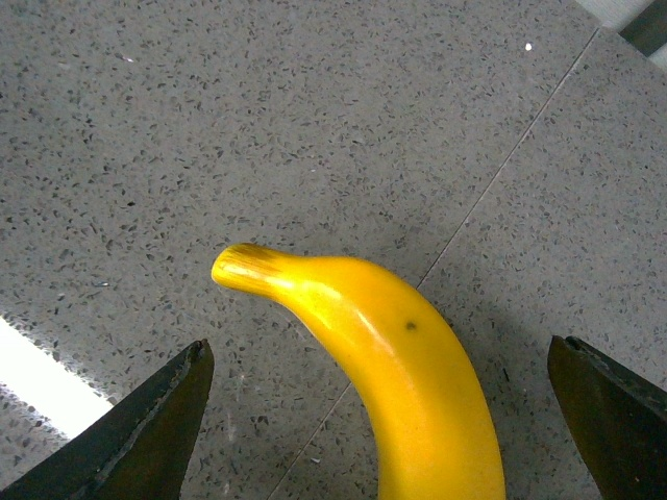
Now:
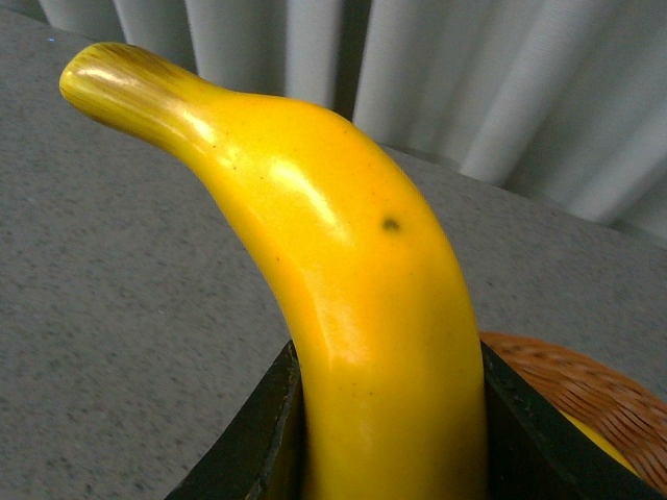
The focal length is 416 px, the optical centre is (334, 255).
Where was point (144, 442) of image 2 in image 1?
out of view
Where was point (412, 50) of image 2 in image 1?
out of view
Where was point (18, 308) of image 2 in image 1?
[101, 286]
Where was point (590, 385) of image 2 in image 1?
out of view
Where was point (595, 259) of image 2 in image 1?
out of view
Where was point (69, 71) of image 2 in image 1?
moved
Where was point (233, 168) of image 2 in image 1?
moved
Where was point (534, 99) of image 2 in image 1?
out of view
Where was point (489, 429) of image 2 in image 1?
on the gripper
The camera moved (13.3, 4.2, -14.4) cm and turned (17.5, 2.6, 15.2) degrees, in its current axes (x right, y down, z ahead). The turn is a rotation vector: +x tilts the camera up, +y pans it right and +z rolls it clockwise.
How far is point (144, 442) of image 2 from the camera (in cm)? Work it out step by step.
Match in image 1: out of view, so can't triangulate
Depth ≈ 23.9 cm
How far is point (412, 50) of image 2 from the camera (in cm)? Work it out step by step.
Match in image 1: out of view, so can't triangulate
Depth ≈ 34.3 cm
